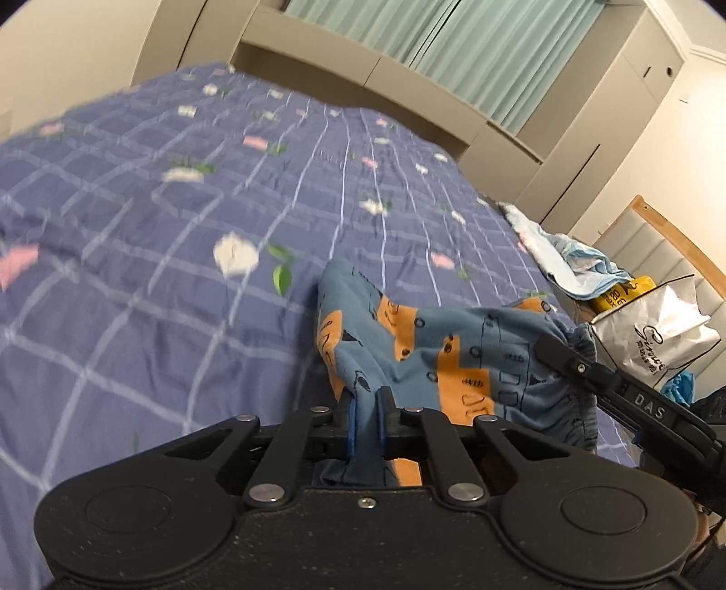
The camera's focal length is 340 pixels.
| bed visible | Yep. |
